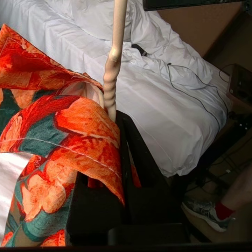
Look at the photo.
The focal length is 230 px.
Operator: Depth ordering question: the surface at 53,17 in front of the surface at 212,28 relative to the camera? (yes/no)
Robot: yes
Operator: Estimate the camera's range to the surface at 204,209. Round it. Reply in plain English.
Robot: In this image, the depth of the surface at 204,209 is roughly 141 centimetres.
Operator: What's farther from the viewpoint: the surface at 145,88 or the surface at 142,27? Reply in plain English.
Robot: From the camera's viewpoint, the farther of the surface at 145,88 and the surface at 142,27 is the surface at 142,27.
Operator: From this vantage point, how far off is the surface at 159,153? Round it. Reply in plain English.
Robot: In this image, the depth of the surface at 159,153 is roughly 111 centimetres.
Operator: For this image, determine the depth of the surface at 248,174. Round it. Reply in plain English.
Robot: The z-distance from the camera to the surface at 248,174 is 126 centimetres.
